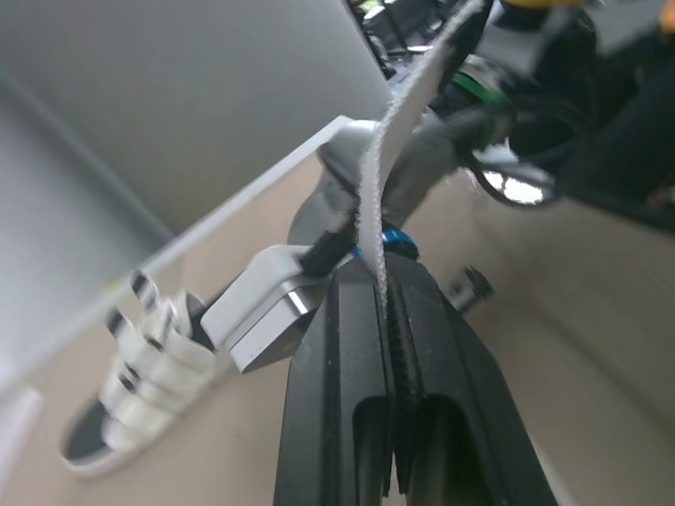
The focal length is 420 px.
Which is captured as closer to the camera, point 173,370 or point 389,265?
point 389,265

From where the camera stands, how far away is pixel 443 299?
0.073 metres

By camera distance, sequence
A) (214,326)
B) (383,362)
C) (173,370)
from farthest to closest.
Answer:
1. (173,370)
2. (214,326)
3. (383,362)

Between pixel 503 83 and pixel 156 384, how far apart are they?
34.4 cm

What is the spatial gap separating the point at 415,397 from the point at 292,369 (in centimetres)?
1.9

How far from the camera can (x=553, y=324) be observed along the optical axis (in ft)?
0.731

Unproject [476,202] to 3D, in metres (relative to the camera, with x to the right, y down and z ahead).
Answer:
(0.113, -0.039, 0.347)

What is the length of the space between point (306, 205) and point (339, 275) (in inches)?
6.79

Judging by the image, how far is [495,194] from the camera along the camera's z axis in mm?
309

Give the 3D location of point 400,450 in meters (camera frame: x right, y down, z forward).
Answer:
(0.009, 0.032, 0.065)

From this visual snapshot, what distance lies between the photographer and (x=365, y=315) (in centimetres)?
6.9

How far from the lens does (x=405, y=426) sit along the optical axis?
0.207 ft

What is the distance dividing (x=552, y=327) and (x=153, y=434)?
0.315m

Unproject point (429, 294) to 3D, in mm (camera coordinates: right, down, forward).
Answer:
(16, 8, 73)

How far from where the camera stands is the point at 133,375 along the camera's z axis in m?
0.341

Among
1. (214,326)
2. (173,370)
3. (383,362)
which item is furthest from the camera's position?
(173,370)

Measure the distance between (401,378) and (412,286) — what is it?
1.8 centimetres

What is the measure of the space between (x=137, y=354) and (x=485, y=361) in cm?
33.7

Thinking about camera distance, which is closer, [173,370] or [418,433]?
[418,433]

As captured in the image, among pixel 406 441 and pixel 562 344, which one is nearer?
pixel 406 441

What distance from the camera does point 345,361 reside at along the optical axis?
0.062 meters

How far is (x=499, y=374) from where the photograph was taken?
6.4cm

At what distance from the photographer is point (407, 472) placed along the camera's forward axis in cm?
6.6
